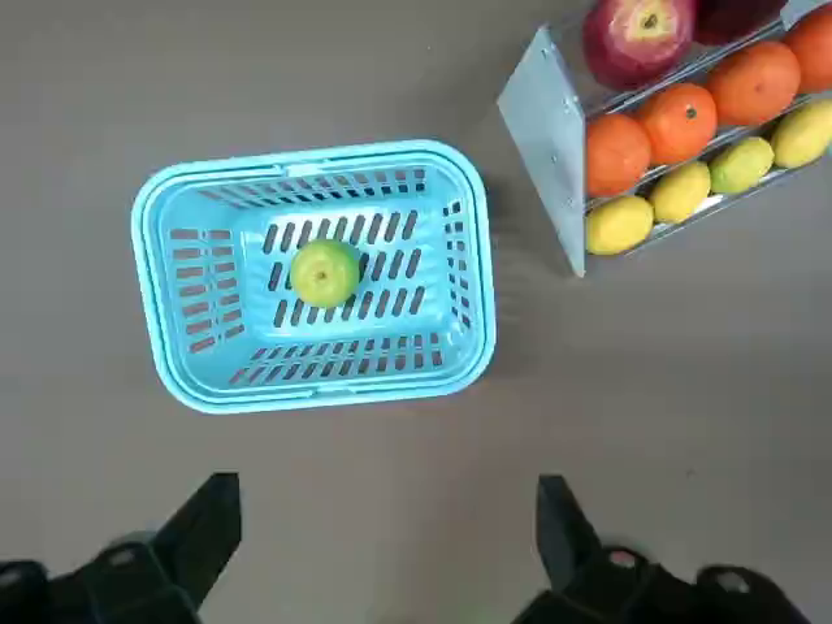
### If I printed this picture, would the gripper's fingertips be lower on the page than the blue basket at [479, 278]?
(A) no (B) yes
(B)

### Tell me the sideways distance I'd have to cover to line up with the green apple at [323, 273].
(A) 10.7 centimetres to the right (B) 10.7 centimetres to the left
(B)

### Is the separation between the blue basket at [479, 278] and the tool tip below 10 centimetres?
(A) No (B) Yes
(A)

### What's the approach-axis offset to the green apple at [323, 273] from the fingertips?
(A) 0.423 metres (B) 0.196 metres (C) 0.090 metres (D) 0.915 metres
(A)

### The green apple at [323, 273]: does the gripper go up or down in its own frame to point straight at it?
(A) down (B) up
(B)

